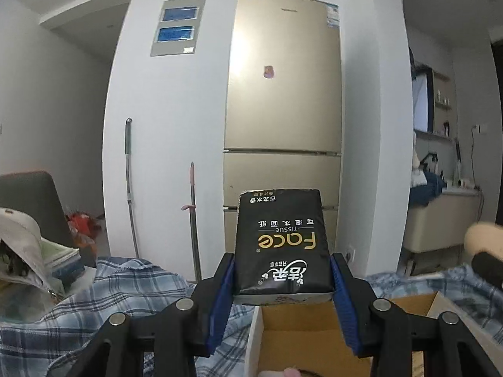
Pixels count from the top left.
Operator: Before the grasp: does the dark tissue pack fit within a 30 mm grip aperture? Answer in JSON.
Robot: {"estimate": false}
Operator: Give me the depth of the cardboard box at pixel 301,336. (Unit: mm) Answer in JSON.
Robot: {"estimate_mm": 238}
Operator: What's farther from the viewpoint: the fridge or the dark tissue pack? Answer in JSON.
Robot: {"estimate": "fridge"}
